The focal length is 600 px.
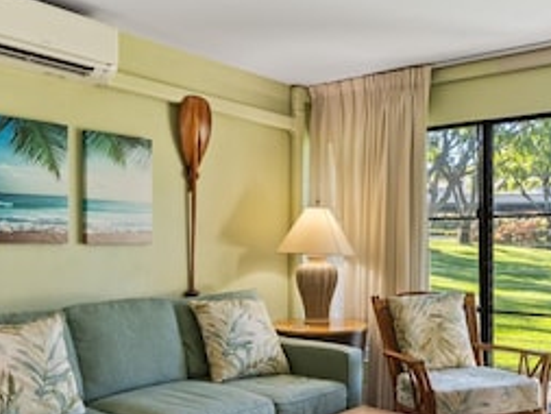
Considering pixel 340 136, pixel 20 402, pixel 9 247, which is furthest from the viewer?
pixel 340 136

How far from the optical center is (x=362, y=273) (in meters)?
4.20

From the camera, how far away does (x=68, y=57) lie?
3081 mm

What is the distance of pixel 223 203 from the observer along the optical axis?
408cm

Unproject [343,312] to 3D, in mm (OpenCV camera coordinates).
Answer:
(498, 765, 4270)

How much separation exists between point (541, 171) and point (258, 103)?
1.97 metres

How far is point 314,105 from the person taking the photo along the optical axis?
4568 millimetres

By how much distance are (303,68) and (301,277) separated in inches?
55.7

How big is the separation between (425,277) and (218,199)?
1467 mm

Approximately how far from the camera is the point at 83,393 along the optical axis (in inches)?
111

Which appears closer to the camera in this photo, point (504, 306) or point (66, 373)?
point (66, 373)

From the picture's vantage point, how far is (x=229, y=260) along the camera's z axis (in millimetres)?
4108

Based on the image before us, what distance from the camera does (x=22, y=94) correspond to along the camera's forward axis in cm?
312

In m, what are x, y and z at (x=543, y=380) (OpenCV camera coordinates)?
(1.43, 0.92, 3.05)

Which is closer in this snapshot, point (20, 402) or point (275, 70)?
point (20, 402)

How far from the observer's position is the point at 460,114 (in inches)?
155

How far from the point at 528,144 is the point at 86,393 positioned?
9.60 feet

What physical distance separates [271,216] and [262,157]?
427mm

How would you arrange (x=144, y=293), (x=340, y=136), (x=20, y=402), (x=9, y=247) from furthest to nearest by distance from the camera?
(x=340, y=136)
(x=144, y=293)
(x=9, y=247)
(x=20, y=402)

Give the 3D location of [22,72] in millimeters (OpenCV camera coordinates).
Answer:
(-1219, -644, 3132)

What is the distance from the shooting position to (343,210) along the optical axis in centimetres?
432

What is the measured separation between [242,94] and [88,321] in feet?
6.42
